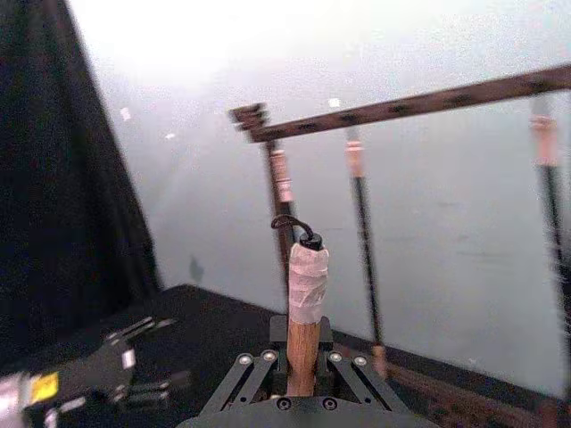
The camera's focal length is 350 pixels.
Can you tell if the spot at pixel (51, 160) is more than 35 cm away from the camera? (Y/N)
Y
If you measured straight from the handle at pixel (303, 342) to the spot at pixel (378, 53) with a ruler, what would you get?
about 37.8 cm
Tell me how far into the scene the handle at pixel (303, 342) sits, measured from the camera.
about 12.9 cm
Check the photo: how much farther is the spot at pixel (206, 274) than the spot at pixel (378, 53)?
about 42.9 cm
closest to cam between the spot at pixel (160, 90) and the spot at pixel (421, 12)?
the spot at pixel (421, 12)
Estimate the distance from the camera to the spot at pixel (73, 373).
about 35.9 cm
